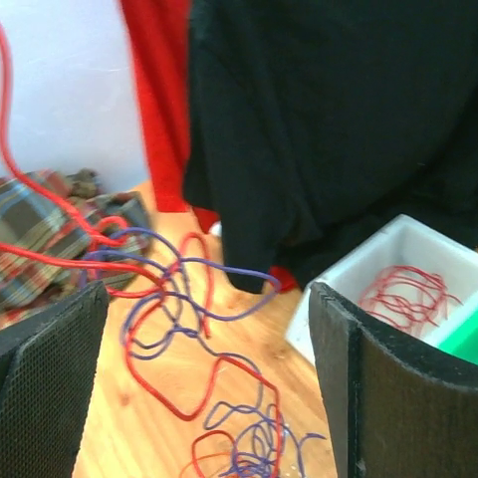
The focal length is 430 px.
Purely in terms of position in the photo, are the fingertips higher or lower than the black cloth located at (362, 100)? lower
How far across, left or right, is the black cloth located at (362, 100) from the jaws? right: 12.4 cm
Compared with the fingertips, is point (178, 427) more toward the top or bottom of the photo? bottom
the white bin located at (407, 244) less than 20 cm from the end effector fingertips no
